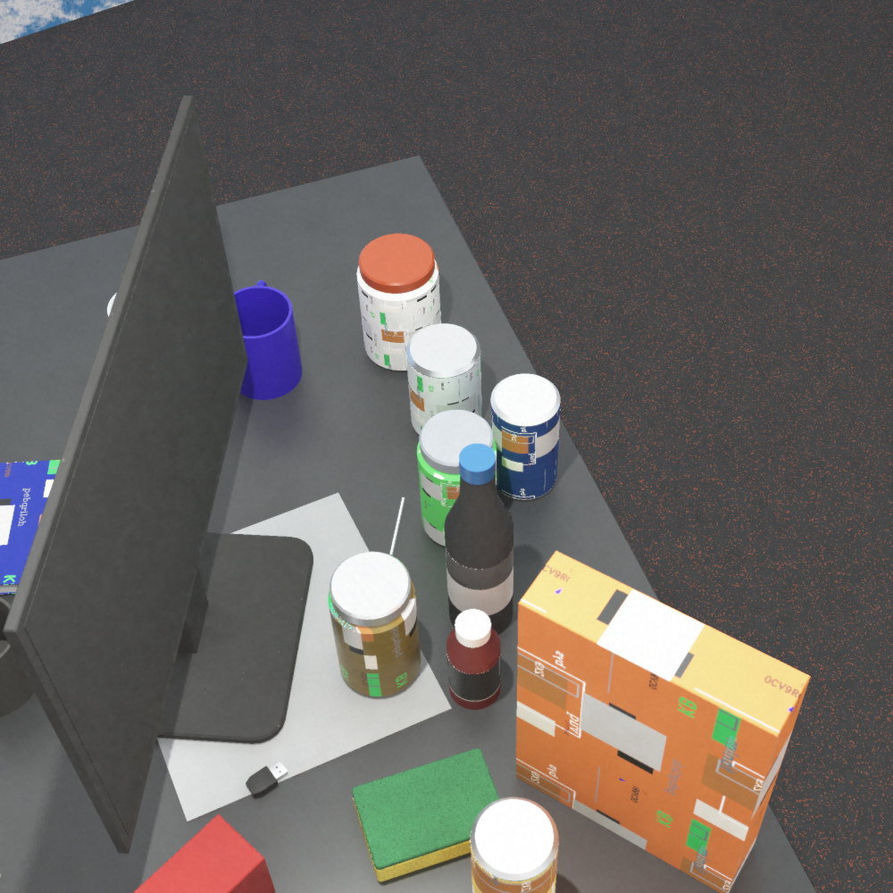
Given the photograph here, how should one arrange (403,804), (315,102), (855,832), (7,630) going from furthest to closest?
(315,102) → (855,832) → (403,804) → (7,630)

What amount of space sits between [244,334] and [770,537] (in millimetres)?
1312

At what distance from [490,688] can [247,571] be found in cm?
26.9

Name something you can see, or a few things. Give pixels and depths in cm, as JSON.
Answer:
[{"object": "bottle", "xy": [479, 542], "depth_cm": 117.2}, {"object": "jar", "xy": [375, 623], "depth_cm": 115.3}]

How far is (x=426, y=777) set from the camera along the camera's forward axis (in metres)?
1.17

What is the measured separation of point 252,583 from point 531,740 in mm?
335

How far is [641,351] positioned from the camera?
2.80 metres

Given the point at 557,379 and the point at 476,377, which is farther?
the point at 557,379

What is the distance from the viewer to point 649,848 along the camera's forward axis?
114.3 centimetres

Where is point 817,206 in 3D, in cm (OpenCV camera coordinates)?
(81.8, -52.9, 305.9)

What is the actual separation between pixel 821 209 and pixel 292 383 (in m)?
1.91

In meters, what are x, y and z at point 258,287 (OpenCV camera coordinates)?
(-0.198, -0.167, 1.457)

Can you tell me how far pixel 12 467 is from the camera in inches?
55.48

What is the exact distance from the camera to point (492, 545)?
3.859 feet

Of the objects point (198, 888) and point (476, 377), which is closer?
point (198, 888)

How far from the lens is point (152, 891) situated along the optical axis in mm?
1070

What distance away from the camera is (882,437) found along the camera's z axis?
263.7cm

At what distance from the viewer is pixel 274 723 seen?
48.11 inches
